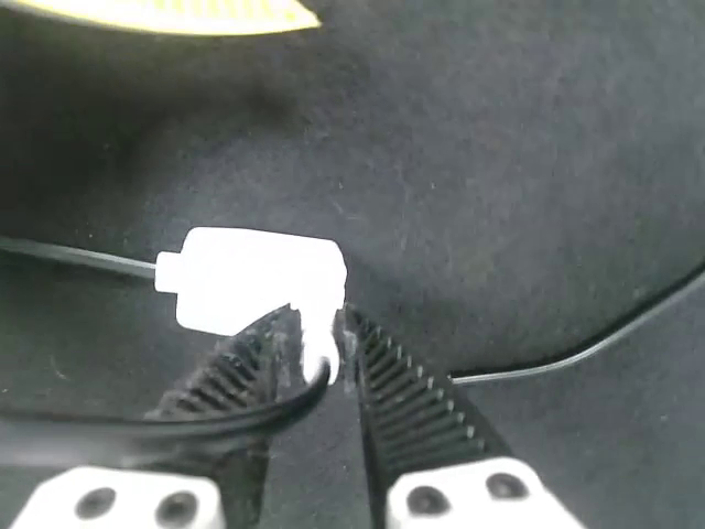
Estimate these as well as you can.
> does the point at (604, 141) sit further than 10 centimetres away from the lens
Yep.
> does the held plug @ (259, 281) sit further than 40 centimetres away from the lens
Nope.
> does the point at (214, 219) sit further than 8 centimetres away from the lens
Yep.
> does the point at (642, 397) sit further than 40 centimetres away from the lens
Nope.
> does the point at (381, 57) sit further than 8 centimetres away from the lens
Yep.
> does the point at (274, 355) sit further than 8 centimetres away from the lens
Yep.
